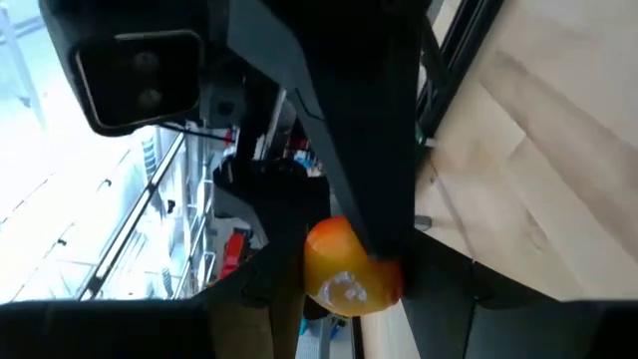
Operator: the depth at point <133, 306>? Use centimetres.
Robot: Point <133, 306> sits about 3.5 centimetres away.
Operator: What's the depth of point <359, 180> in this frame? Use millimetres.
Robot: The camera is 83 millimetres from point <359, 180>.
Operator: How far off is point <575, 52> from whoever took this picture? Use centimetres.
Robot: Close to 27.9 centimetres.
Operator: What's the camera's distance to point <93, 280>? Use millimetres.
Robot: Maybe 2760 millimetres.
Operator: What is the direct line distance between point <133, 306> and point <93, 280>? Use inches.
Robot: Somewhere around 136.1 inches.
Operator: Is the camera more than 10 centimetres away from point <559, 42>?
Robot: Yep.
